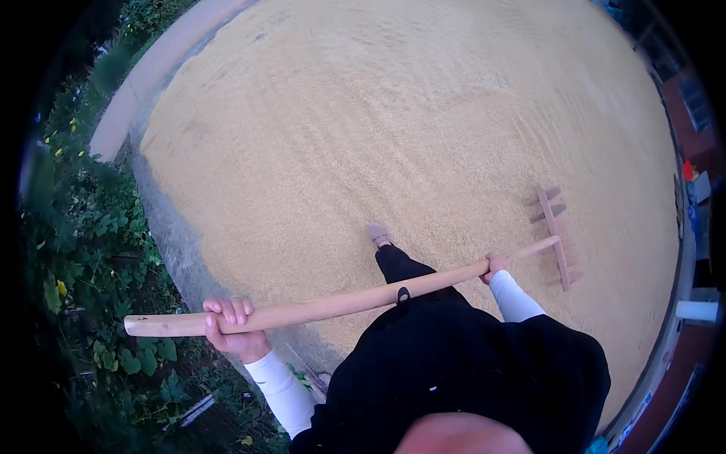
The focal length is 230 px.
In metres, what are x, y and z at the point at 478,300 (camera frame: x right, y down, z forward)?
(0.626, 0.410, 1.244)

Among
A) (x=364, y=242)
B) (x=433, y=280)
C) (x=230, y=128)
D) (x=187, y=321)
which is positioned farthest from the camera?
(x=230, y=128)

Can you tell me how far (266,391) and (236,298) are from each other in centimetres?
16.4

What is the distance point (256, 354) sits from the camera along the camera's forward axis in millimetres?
274

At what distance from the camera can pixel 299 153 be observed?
1.360 metres

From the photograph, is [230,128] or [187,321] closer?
[187,321]

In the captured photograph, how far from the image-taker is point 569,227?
1.200 metres

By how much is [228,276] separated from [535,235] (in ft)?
6.544

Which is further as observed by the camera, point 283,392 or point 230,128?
point 230,128

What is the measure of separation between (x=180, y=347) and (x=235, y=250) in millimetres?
1351

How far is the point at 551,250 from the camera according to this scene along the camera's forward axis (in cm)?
123.2

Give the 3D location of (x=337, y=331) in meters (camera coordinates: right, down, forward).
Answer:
(-0.210, 0.580, 1.259)

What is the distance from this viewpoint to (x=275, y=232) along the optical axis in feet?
4.287

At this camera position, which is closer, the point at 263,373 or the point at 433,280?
the point at 263,373

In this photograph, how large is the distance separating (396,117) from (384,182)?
47.6 cm

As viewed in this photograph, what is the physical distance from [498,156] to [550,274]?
865 millimetres

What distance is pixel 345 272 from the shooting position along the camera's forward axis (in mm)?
1258

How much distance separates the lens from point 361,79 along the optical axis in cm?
144.0

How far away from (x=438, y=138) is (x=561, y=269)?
3.681 feet

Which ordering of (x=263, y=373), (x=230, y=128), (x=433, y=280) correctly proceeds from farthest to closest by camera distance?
(x=230, y=128), (x=433, y=280), (x=263, y=373)

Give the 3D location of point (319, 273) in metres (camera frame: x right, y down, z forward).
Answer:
(-0.298, 0.232, 1.258)

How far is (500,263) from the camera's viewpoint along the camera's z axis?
55.1 centimetres

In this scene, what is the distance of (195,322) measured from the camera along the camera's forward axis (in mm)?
225
